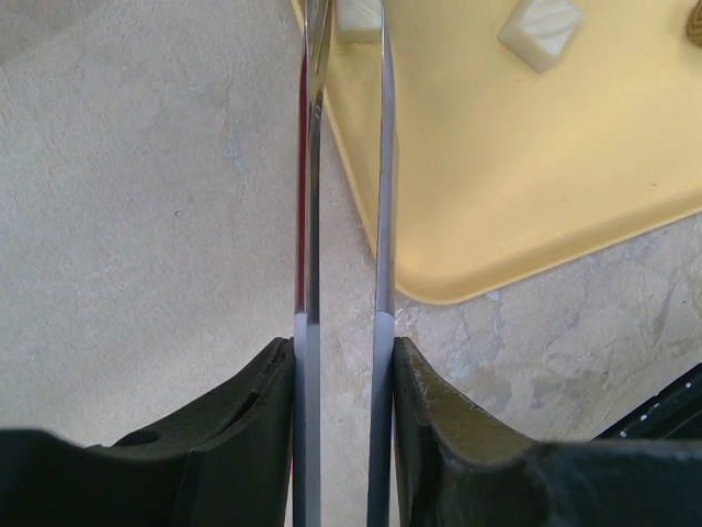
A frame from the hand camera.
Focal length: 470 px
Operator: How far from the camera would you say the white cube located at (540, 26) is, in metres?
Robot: 0.198 m
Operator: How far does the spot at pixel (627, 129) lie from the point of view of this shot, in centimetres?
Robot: 22.8 cm
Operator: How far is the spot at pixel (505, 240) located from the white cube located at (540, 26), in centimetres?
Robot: 9.6 cm
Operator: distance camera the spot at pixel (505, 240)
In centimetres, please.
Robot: 23.0 cm
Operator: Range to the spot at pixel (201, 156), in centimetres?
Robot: 20.4 cm
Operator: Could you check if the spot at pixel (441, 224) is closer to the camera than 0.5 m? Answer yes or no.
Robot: yes
